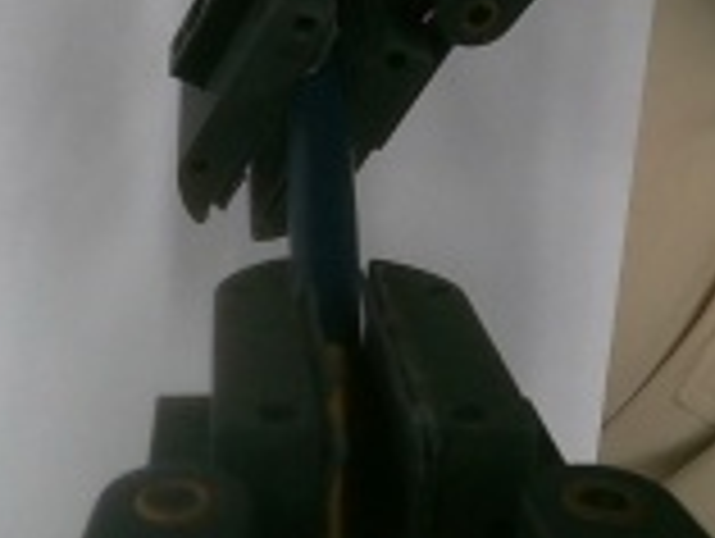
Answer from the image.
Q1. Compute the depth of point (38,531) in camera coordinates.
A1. That's 0.163 meters.

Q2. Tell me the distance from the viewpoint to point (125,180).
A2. It's 0.178 meters away.

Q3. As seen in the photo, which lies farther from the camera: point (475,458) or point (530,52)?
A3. Point (530,52), I'd say.

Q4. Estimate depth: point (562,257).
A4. Depth: 0.221 meters.

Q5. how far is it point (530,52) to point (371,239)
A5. The distance is about 0.060 meters.

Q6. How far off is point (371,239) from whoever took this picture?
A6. I'd estimate 0.200 meters.

